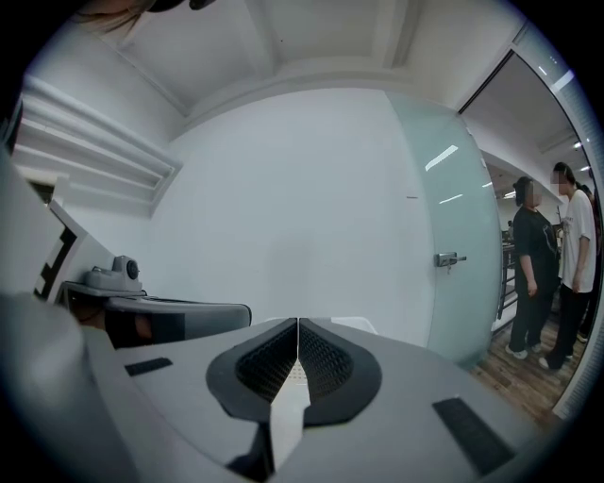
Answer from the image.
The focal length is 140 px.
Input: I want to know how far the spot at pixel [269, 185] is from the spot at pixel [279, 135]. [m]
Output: 0.422 m.
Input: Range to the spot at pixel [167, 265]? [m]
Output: 1.012 m.
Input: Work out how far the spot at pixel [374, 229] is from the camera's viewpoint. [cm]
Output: 79.9 cm.
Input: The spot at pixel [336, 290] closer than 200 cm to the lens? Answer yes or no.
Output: Yes.
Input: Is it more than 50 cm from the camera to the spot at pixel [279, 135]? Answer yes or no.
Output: Yes.
